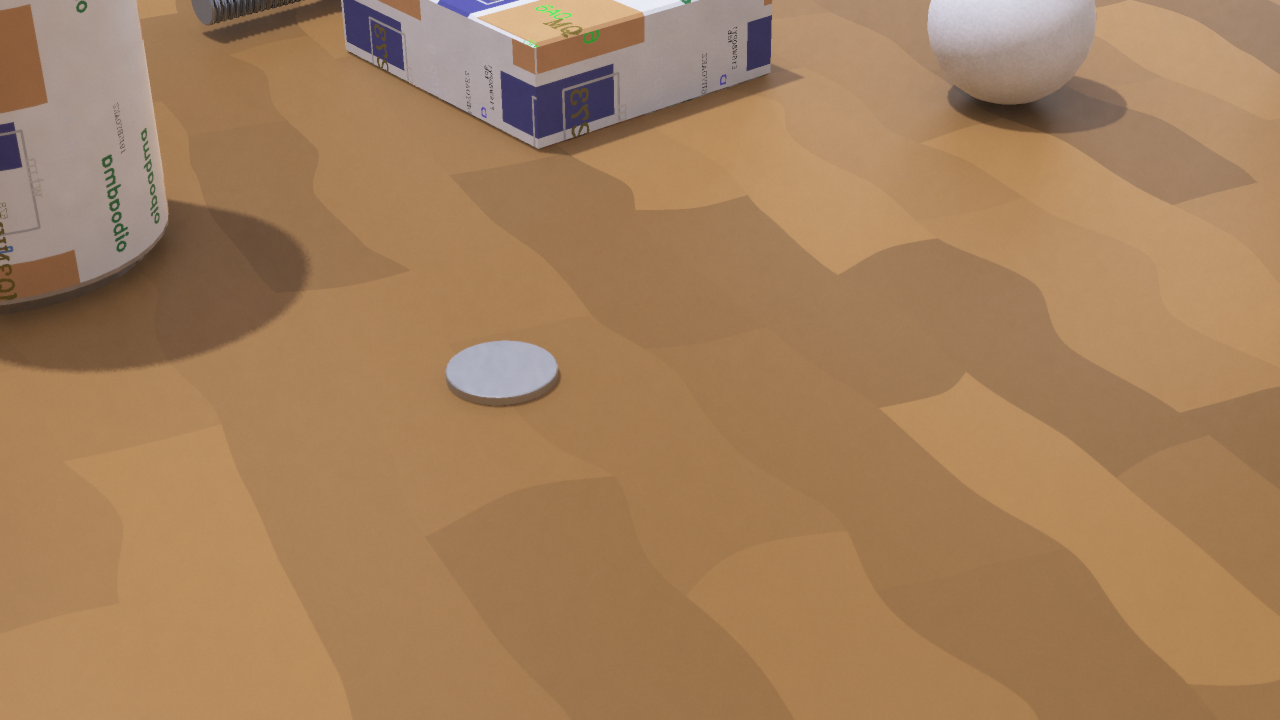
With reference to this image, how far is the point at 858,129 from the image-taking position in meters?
0.446

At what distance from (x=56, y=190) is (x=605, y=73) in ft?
0.445

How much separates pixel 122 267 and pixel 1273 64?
11.43 inches

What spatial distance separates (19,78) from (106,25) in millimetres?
21

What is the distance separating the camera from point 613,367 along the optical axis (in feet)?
1.151

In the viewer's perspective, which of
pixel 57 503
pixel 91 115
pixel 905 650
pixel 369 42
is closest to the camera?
pixel 905 650

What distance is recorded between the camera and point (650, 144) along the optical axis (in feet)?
1.444

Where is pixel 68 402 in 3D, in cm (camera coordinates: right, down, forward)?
(-10.4, 0.8, 34.2)

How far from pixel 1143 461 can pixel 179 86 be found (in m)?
0.268

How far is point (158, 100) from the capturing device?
46.6 cm

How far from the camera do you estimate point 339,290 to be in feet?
1.242

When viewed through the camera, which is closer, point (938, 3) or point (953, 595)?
point (953, 595)

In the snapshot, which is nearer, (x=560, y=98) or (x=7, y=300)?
(x=7, y=300)

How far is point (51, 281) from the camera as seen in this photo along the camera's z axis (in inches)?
14.47

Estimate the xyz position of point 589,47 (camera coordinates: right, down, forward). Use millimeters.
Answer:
(-12, -72, 434)

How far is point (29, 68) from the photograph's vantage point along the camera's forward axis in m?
0.347

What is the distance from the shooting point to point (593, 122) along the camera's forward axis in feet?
1.458
